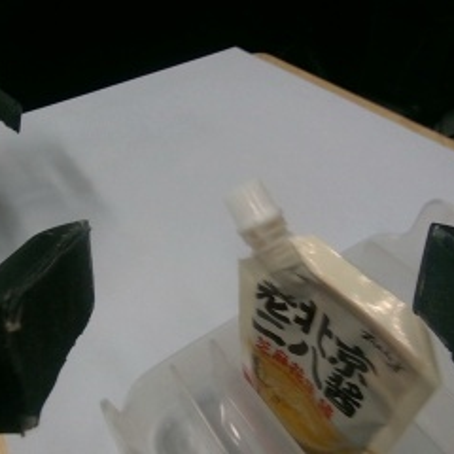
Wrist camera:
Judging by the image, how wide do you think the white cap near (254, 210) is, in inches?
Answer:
0.6 inches.
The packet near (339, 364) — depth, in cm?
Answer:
15.8 centimeters.
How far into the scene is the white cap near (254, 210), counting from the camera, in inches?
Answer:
6.2 inches.
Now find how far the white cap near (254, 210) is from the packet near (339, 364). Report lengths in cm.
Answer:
6.8 centimeters.
